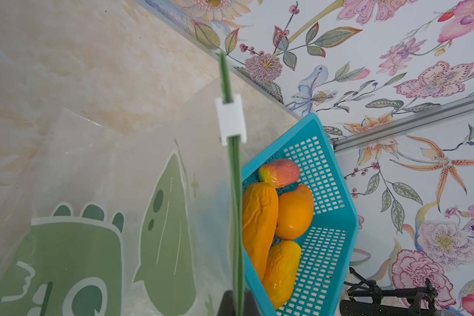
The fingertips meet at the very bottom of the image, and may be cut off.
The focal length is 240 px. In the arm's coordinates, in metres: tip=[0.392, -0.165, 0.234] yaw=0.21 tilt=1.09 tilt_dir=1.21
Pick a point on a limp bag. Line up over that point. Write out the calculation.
Limp bag: pixel (85, 300)
Going straight down, the gripper lands at: (79, 283)
Gap right in the image ≈ 0.008 m
Gap up in the image ≈ -0.014 m
Image right, in the arm's axes = (cos(yaw), sin(yaw)) = (cos(0.21), sin(0.21)) = (0.978, 0.208)
Image up, in the arm's axes = (-sin(yaw), cos(yaw)) = (-0.208, 0.978)
Move = gap right · image right + gap up · image up = 0.008 · (0.978, 0.208) + (-0.014) · (-0.208, 0.978) = (0.011, -0.012) m
New position = tip + move = (0.392, -0.165) + (0.011, -0.012) = (0.403, -0.177) m
Length of the move = √(0.011² + (-0.012)²) = 0.016 m
Lined up already (within 0.02 m)? 0.016 < 0.02, so yes
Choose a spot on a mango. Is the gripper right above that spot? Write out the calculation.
Mango: pixel (295, 203)
Going straight down, the gripper lands at: (79, 283)
Gap right in the image ≈ 0.318 m
Gap up in the image ≈ 0.120 m
Image right, in the arm's axes = (cos(yaw), sin(yaw)) = (cos(0.21), sin(0.21)) = (0.978, 0.208)
Image up, in the arm's axes = (-sin(yaw), cos(yaw)) = (-0.208, 0.978)
Move = gap right · image right + gap up · image up = 0.318 · (0.978, 0.208) + 0.120 · (-0.208, 0.978) = (0.286, 0.184) m
New position = tip + move = (0.392, -0.165) + (0.286, 0.184) = (0.678, 0.019) m
Length of the move = √(0.286² + 0.184²) = 0.340 m
Lined up (within 0.02 m)? 0.340 ≥ 0.02, so no
